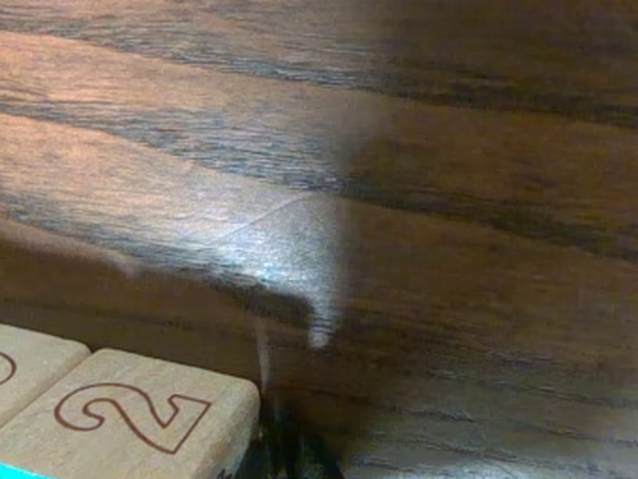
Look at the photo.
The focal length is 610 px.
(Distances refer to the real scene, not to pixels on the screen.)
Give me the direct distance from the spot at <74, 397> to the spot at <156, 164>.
3.5 centimetres

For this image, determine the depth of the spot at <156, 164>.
8.7 centimetres

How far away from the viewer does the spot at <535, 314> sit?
8.0 centimetres

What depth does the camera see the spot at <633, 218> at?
7.4 centimetres

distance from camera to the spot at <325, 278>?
8.5 centimetres

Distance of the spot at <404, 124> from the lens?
7.7 centimetres

